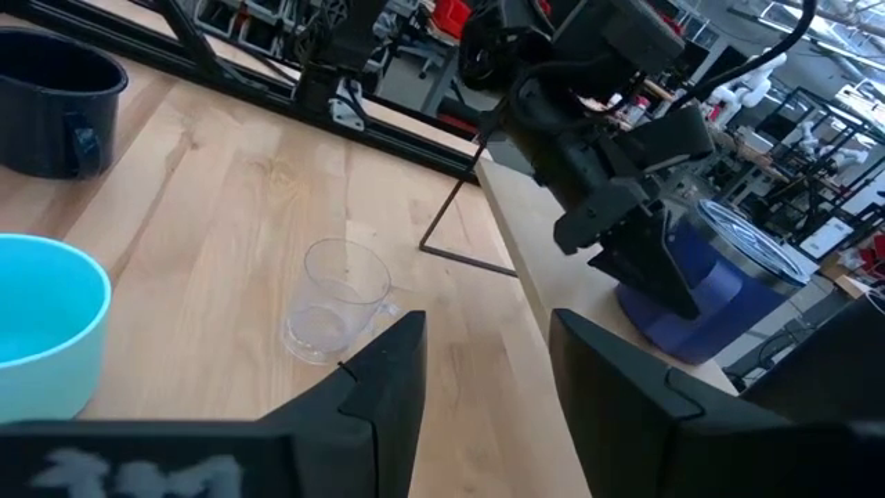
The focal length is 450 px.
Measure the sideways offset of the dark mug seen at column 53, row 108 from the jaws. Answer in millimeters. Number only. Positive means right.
-314
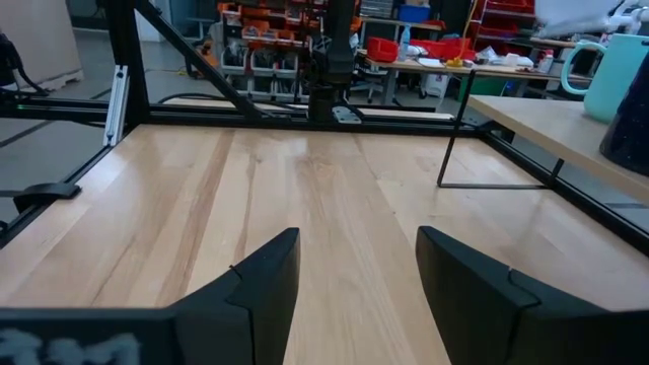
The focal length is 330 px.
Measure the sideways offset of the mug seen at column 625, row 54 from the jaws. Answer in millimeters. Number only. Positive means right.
309
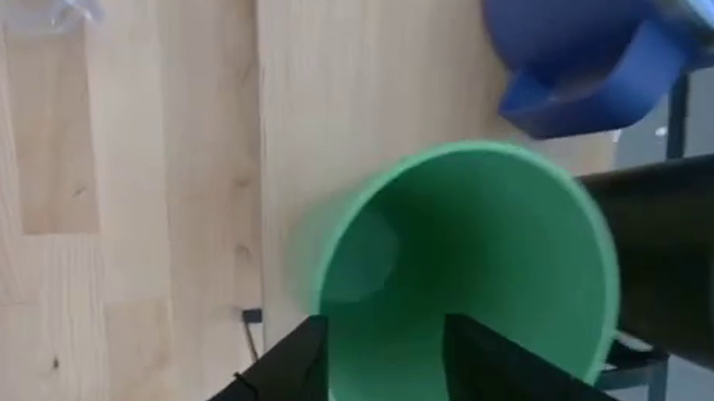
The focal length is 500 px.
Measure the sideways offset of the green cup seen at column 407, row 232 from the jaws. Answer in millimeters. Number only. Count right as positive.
23
